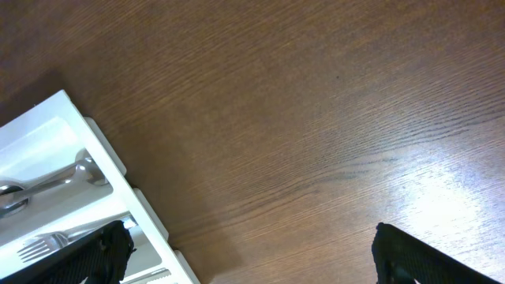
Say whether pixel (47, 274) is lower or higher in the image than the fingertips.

Lower

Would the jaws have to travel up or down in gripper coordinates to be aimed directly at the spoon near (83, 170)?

Down

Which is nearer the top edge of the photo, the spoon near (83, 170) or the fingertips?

The spoon near (83, 170)

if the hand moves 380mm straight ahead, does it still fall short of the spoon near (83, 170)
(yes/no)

No

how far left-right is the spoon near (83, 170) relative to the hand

Left by 22.8cm

